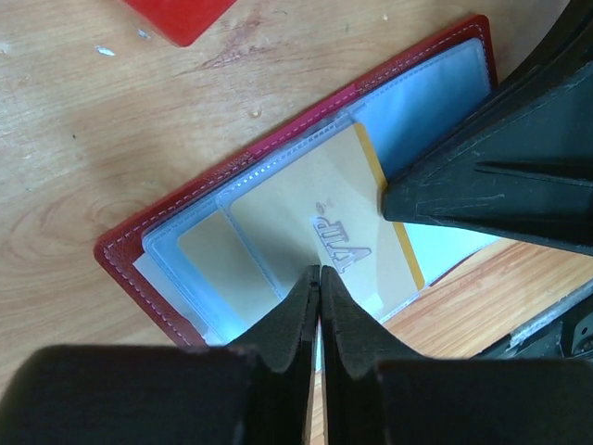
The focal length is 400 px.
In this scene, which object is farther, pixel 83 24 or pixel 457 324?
pixel 457 324

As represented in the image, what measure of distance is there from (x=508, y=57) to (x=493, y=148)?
61 millimetres

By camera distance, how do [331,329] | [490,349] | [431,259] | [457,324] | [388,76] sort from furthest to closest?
[490,349]
[457,324]
[431,259]
[388,76]
[331,329]

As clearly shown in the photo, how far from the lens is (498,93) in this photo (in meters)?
0.13

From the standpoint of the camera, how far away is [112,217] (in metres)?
0.13

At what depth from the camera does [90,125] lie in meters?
0.12

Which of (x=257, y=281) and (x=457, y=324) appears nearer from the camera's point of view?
(x=257, y=281)

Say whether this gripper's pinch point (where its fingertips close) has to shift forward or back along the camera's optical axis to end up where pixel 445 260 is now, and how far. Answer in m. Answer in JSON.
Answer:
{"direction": "forward", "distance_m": 0.030}

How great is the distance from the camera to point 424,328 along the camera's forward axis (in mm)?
208

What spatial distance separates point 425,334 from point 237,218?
13.1cm

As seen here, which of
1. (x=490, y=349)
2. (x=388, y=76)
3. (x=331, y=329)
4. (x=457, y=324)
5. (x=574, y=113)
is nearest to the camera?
(x=331, y=329)

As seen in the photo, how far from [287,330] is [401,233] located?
0.09 meters

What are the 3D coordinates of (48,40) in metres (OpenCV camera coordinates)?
(-0.062, -0.046, 0.104)

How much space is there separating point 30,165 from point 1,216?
0.02 m

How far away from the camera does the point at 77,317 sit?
0.438 feet

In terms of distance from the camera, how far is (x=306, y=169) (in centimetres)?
13.9

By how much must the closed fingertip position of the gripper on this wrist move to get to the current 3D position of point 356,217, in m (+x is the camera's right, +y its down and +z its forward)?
(0.015, -0.021, 0.002)

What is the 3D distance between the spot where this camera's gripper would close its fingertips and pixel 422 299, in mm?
78

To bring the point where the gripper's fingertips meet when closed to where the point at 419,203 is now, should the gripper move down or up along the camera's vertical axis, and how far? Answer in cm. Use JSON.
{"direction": "up", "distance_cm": 2.6}

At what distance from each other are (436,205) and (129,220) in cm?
10.4

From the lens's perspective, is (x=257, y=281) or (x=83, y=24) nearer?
(x=83, y=24)

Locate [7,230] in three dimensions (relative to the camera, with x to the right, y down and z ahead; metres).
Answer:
(-0.081, 0.002, 0.117)

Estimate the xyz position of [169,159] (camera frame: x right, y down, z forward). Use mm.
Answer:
(-39, -19, 126)

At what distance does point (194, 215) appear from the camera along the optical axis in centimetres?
13.2

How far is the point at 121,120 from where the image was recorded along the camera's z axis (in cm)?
11.7

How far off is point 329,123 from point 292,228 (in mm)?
39

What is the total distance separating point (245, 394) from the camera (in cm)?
3.1
